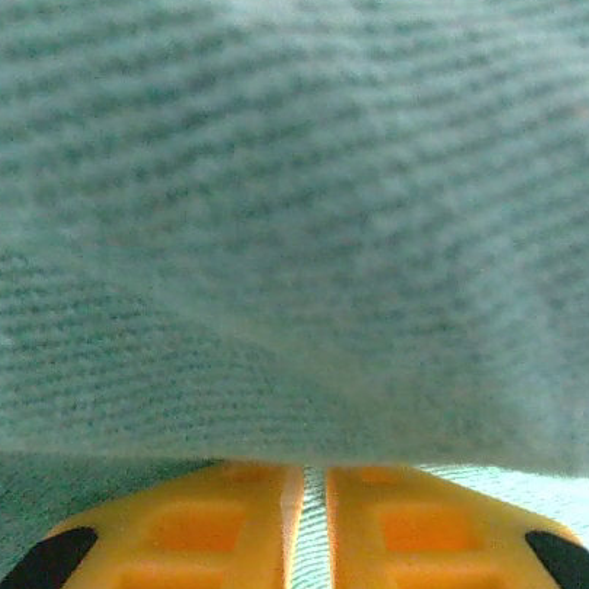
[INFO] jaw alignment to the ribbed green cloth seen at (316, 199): 0.000 meters right / 0.056 meters up
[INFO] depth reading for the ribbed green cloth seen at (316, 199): 0.047 meters
